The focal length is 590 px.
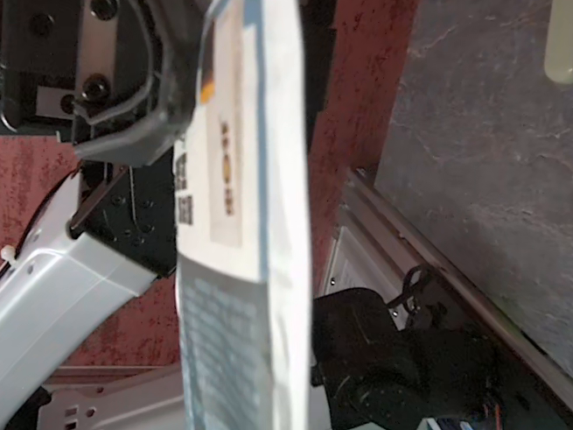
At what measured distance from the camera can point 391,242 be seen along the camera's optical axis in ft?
2.081

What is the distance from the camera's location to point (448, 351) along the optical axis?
0.462 m

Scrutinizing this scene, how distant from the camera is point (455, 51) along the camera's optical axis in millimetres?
546

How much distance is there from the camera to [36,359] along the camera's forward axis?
1.083ft

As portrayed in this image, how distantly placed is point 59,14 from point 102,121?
4.1 cm

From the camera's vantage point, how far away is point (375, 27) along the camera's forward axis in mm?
681

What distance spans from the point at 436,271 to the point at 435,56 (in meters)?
0.196

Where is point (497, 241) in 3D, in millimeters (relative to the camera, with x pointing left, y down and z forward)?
(-168, 18, 480)

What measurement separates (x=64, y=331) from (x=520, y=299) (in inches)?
12.81

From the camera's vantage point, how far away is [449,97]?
550 millimetres

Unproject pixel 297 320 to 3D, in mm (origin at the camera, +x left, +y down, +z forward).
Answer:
(-1, 13, 78)

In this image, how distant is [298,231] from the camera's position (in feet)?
0.251

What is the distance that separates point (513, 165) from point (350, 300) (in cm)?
16.3

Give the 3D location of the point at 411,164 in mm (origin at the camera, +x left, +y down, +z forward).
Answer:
(-127, -51, 606)

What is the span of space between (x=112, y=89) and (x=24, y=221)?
55.6cm

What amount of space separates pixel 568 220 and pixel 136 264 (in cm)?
29.6

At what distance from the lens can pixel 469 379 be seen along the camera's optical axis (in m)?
0.457

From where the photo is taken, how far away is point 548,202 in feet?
1.416
